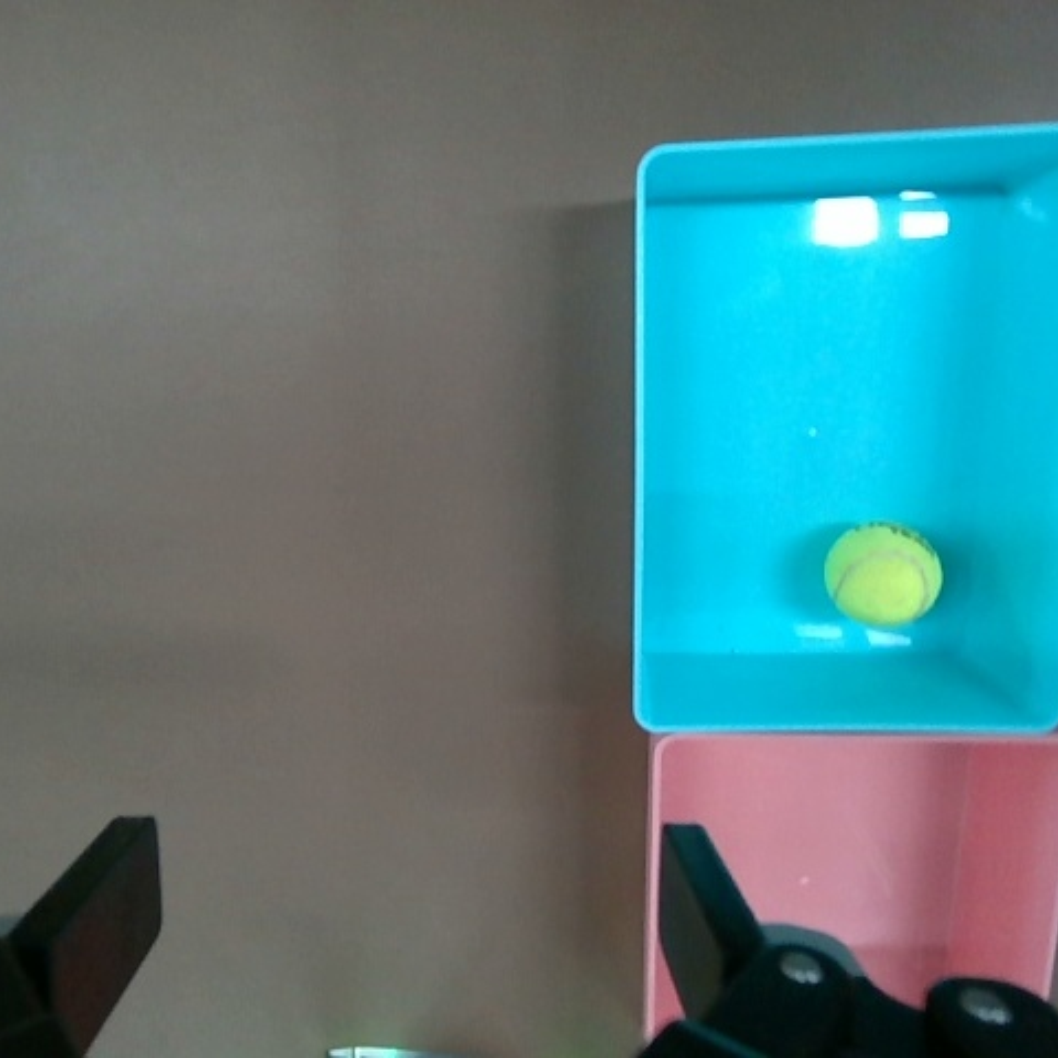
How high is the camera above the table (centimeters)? Around 55.7cm.
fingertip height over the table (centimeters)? Around 41.2cm.
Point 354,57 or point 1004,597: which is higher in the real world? Point 1004,597.
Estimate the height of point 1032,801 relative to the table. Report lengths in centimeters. Around 6.5cm.
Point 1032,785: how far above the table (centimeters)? Around 6.3cm.
